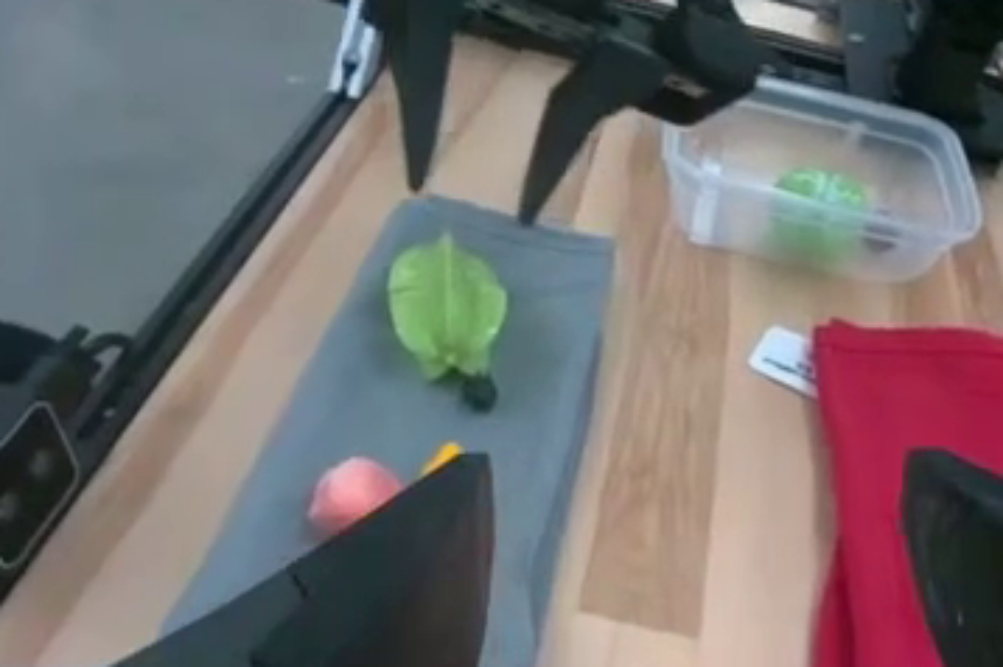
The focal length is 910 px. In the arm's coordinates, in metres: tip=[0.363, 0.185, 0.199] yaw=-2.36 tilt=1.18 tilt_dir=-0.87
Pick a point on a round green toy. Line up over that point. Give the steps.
Round green toy: at (827, 208)
Going straight down, the gripper lands: below the picture
Offset right in the picture ~ 0.133 m
Offset up in the picture ~ 0.310 m
Picture right, in the arm's axes = (cos(yaw), sin(yaw)) = (cos(-2.36), sin(-2.36)) = (-0.710, -0.704)
Picture up, in the arm's axes = (-sin(yaw), cos(yaw)) = (0.704, -0.710)
Move = offset right * picture right + offset up * picture up = 0.133 * (-0.710, -0.704) + 0.310 * (0.704, -0.710) = (0.124, -0.314) m
New position = tip + move = (0.363, 0.185) + (0.124, -0.314) = (0.487, -0.129) m
Length of the move = sqrt(0.124**2 + (-0.314)**2) = 0.338 m
Already lined up (within 0.02 m)? 0.338 >= 0.02, so no
